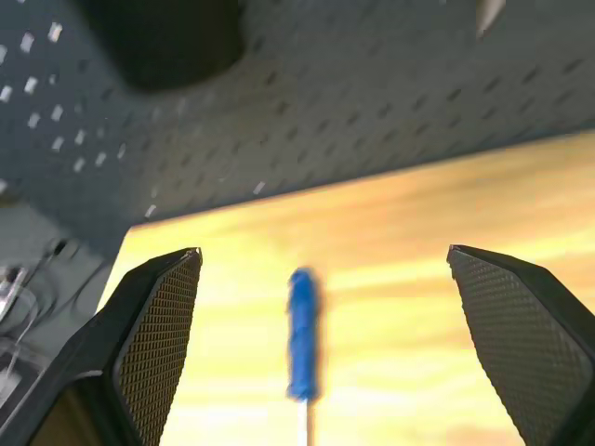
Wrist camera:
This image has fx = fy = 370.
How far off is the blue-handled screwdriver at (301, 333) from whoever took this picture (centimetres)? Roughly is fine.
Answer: 25
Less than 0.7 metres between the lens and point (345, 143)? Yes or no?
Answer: yes
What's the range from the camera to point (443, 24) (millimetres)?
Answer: 219
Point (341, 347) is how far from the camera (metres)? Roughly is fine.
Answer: 0.25
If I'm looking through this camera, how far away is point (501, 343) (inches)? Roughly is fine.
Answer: 3
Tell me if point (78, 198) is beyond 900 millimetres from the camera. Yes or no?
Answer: no
